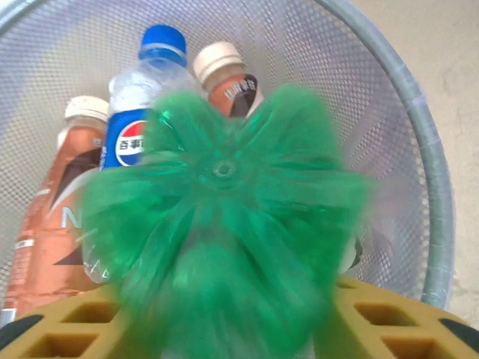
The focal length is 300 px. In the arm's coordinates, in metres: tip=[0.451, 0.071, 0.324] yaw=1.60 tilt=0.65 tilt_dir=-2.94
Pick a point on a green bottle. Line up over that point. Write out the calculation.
Green bottle: at (224, 217)
Spot straight below the gripper: (239, 283)
Gap right in the picture: about 0.000 m
Gap up in the picture: about 0.020 m
Picture right, in the arm's axes = (cos(yaw), sin(yaw)) = (cos(1.60), sin(1.60)) = (-0.029, 1.000)
Picture up, in the arm's axes = (-sin(yaw), cos(yaw)) = (-1.000, -0.029)
Move = gap right * picture right + gap up * picture up = 0.000 * (-0.029, 1.000) + 0.020 * (-1.000, -0.029) = (-0.020, -0.001) m
Goal = tip + move = (0.451, 0.071) + (-0.020, -0.001) = (0.431, 0.070) m
Length of the move = sqrt((-0.020)^2 + (-0.001)^2) = 0.02002 m
Lined up before the move (within 0.02 m)? 0.02002 >= 0.02, so no
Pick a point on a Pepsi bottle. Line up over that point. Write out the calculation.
Pepsi bottle: at (135, 112)
Spot straight below the gripper: (239, 283)
Gap right in the picture: about -0.061 m
Gap up in the picture: about 0.077 m
Picture right, in the arm's axes = (cos(yaw), sin(yaw)) = (cos(1.60), sin(1.60)) = (-0.029, 1.000)
Picture up, in the arm's axes = (-sin(yaw), cos(yaw)) = (-1.000, -0.029)
Move = gap right * picture right + gap up * picture up = -0.061 * (-0.029, 1.000) + 0.077 * (-1.000, -0.029) = (-0.075, -0.063) m
Goal = tip + move = (0.451, 0.071) + (-0.075, -0.063) = (0.376, 0.008) m
Length of the move = sqrt((-0.075)^2 + (-0.063)^2) = 0.098 m
Lined up before the move (within 0.02 m)? 0.098 >= 0.02, so no
